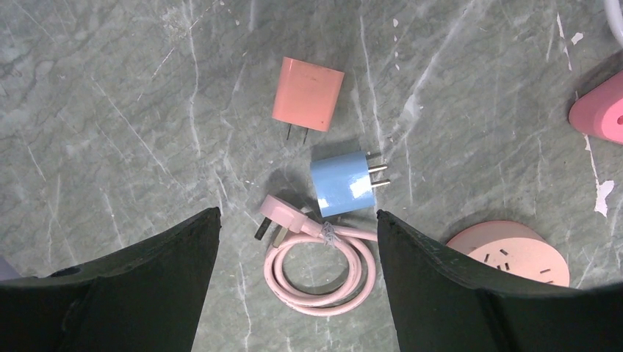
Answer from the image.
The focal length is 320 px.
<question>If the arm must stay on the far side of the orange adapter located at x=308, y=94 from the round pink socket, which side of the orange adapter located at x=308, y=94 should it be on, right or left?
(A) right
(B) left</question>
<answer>(B)</answer>
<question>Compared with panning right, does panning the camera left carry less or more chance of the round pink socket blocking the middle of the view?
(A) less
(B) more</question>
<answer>(A)</answer>
